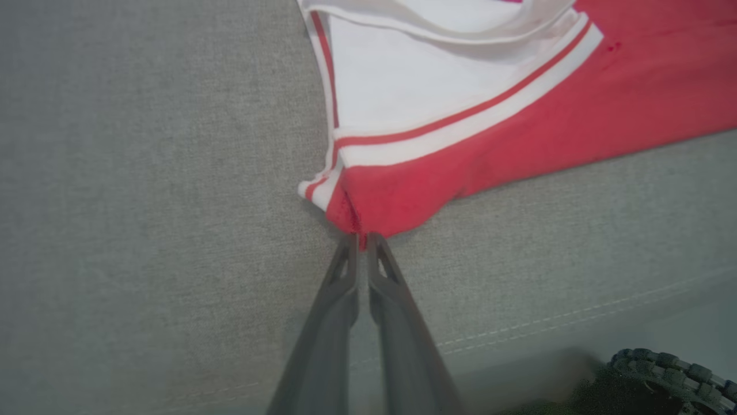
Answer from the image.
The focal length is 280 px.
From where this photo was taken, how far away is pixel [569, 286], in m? 0.140 m
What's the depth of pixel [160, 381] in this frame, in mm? 114 mm
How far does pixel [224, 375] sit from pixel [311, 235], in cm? 7.0 cm
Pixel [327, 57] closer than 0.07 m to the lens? no
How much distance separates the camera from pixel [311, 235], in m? 0.125 m
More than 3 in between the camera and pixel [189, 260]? yes
